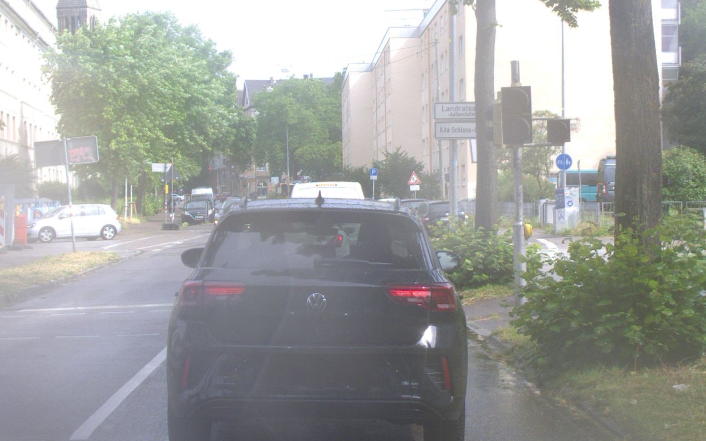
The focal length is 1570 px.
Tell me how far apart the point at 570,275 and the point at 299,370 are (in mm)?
5419

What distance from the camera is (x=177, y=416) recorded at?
28.4 ft

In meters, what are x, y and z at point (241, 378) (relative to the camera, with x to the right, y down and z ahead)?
(-0.62, 0.86, 8.66)

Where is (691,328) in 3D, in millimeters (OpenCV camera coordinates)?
(2746, 871, 12789)

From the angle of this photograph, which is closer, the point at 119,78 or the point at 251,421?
the point at 251,421

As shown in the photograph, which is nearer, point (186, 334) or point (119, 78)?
point (186, 334)

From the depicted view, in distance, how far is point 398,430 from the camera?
28.1 feet

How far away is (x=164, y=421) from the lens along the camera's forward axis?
8.64 metres

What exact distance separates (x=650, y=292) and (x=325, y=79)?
1822cm

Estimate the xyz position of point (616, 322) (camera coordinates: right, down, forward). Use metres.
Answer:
(2.15, 0.83, 12.89)

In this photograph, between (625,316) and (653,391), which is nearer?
(653,391)

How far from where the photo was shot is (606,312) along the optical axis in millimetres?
13029

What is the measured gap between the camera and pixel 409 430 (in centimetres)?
857

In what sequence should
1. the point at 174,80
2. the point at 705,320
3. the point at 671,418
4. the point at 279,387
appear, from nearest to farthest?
the point at 279,387
the point at 671,418
the point at 705,320
the point at 174,80

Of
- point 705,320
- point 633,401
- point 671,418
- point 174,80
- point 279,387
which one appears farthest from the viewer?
point 174,80

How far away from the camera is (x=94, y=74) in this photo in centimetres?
7858

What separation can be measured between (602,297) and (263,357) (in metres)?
5.50

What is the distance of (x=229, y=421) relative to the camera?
8650 millimetres

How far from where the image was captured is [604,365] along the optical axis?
13.0 m

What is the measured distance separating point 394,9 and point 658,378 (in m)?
18.8

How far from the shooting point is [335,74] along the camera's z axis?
30629mm

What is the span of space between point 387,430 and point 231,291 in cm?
115

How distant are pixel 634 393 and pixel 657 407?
0.80 meters
